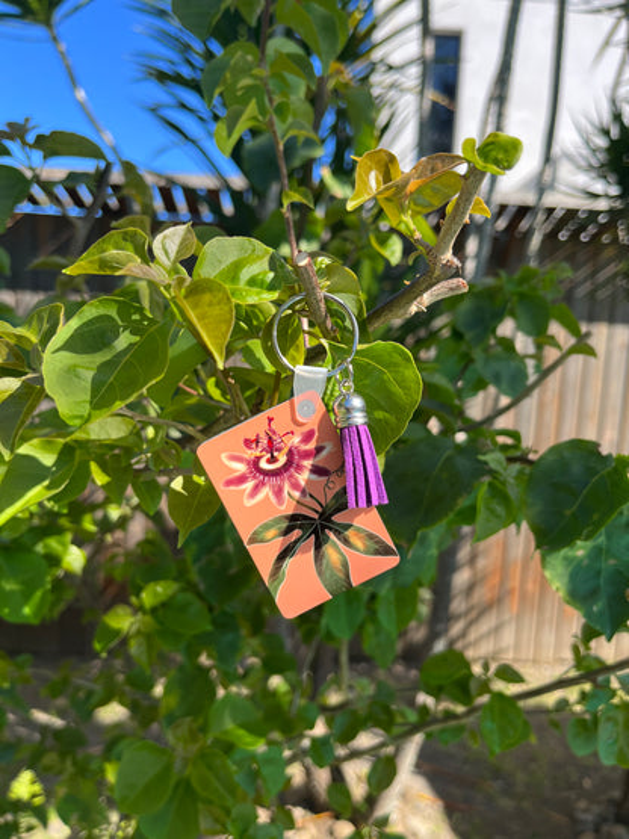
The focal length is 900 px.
Input: the silver key ring located at (345, 312), width
In cm, please. Just the number.
Output: 2.9
Input: Is the large green leaf located at (105, 359)'s width bigger than 2 cm?
Output: Yes
